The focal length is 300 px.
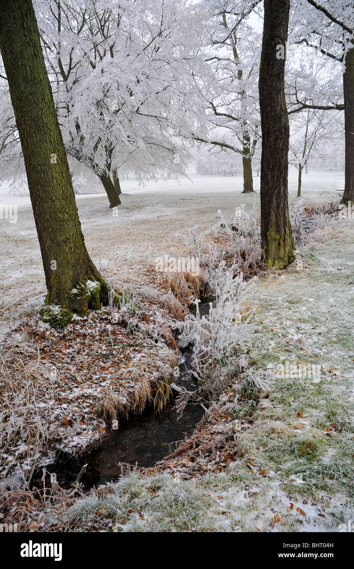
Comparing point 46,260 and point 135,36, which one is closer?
point 46,260

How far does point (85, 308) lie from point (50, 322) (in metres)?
0.47

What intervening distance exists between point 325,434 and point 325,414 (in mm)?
237

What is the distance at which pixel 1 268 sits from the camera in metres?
6.30

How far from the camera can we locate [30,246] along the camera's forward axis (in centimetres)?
820

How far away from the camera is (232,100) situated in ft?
46.0

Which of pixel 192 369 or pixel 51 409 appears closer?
pixel 51 409

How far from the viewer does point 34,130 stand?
3.48 meters

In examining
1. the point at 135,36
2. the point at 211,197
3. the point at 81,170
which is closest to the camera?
the point at 135,36

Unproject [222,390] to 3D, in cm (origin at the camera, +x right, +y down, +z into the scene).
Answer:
(52, 120, 341)

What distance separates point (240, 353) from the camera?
12.2ft

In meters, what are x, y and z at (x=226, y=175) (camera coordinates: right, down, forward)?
(7.53, -16.73, 46.00)

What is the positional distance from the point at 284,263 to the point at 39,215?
172 inches

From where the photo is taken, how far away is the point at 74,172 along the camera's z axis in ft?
41.8

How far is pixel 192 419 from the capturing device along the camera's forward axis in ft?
10.6

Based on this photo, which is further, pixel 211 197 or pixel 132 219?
pixel 211 197

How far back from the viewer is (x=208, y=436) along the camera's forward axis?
2717mm

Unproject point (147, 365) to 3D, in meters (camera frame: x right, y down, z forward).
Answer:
(-0.36, 1.00, 3.71)

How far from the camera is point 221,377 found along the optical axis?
11.2 feet

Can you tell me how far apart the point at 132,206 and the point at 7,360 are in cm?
1260

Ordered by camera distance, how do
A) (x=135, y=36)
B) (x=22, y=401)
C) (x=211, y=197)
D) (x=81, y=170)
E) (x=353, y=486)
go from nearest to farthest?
(x=353, y=486) → (x=22, y=401) → (x=135, y=36) → (x=81, y=170) → (x=211, y=197)

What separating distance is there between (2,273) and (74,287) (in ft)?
9.24
